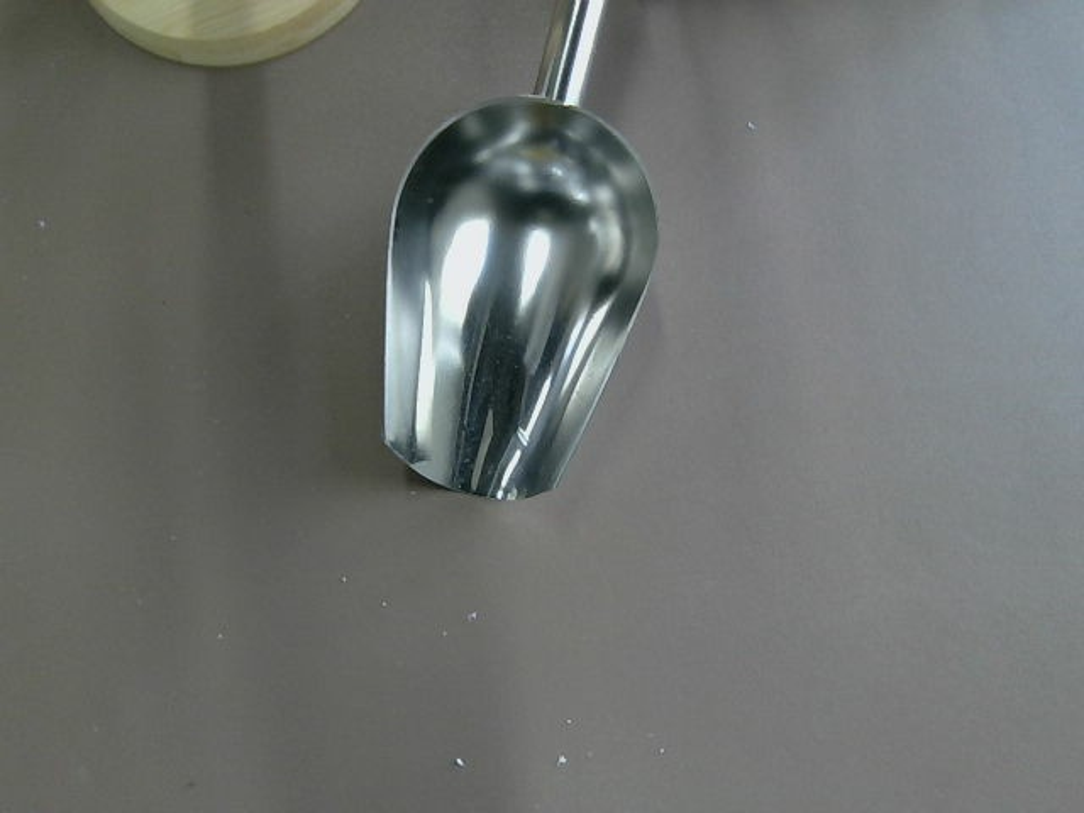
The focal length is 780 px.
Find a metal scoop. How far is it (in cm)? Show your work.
Location: (508, 339)
Edges: (390, 235), (653, 259)
Size in the image = sqrt((653 - 390)^2 + (259 - 235)^2) = 264 px
True size: about 9.6 cm
Distance = focal length * true size / size in the image = 780 * 9.6 / 264 = 28.4 cm
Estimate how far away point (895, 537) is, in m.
0.302
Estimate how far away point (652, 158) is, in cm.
32.3
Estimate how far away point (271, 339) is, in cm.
32.3
